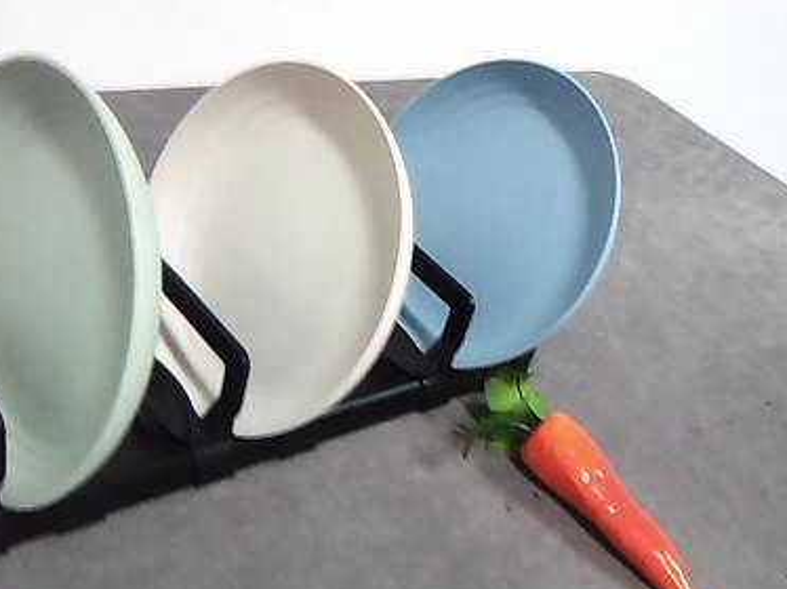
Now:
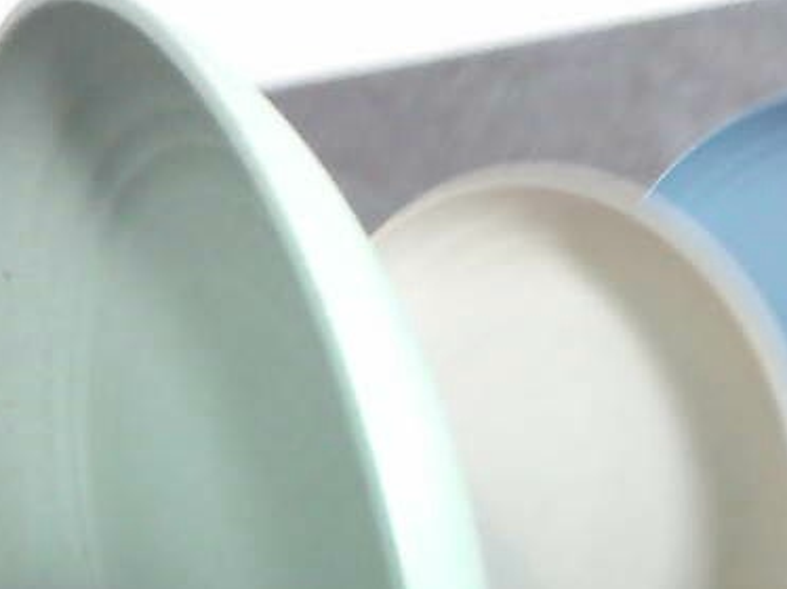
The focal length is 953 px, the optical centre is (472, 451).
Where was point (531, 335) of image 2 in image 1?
[294, 160]
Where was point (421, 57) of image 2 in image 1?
hidden
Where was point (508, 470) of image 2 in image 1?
[281, 243]
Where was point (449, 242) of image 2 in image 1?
[248, 107]
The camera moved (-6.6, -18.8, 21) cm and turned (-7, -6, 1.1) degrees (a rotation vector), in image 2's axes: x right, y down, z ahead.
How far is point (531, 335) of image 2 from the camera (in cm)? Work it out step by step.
Match in image 1: (294, 160)
Lens distortion: small
Corrected for the turn = (294, 160) rotated by (7, 6, -1.1) degrees = (383, 35)
Parallax in y = 35 - 335 = -300 px
Pixels from centre = 35 - 451 = -416 px
Depth = (focal length * move down - pixels from centre * move ahead) / parallax = (953 * (-18.8) - (-416) * 21) / (-300) = (-17916.4 - (-8736)) / (-300) = -9180.4 / (-300) = 30.6 cm
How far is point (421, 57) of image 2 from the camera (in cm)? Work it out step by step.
Match in image 1: hidden, so can't triangulate
Depth ≈ 66.4 cm
